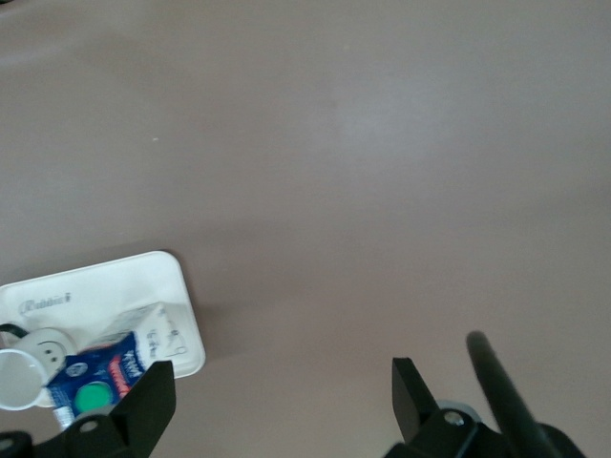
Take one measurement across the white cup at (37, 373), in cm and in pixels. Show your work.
True span ≈ 10.8 cm
Endpoints: (37, 330), (37, 402)
Span in pixels = 402 - 330 = 72 px
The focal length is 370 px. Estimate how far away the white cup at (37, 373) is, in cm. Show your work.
Distance from the camera = focal length · true span / span in pixels = 370 · 10.8 / 72 = 55.5 cm
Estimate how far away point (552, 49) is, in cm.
57.1
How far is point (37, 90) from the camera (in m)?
0.551
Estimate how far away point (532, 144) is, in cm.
59.4
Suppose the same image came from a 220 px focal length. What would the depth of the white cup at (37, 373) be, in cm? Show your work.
Distance from the camera = focal length · true span / span in pixels = 220 · 10.8 / 72 = 33.0 cm
